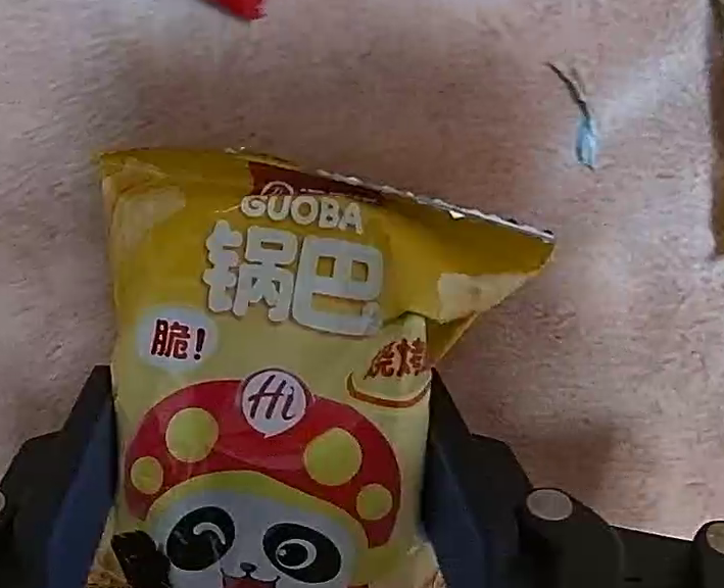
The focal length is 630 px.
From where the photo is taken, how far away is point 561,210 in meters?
0.12

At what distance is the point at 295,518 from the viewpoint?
0.319 ft

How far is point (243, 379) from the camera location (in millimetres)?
98

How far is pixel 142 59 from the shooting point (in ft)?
0.38

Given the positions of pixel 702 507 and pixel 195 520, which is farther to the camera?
pixel 702 507

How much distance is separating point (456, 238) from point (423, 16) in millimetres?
45

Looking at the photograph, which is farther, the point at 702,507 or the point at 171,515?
the point at 702,507

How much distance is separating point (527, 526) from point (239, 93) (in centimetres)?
9.3

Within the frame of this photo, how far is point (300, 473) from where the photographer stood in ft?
0.32

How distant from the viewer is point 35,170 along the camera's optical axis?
4.76 inches

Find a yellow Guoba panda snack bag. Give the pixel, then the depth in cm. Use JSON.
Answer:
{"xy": [278, 384], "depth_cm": 9.8}

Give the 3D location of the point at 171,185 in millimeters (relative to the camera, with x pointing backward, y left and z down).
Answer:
(-102, 32, -18)

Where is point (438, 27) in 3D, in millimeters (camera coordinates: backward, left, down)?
(-114, -16, -51)

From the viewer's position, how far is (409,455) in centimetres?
10.0

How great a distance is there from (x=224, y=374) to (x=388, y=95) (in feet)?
0.20

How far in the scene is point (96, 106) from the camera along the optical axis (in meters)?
0.12
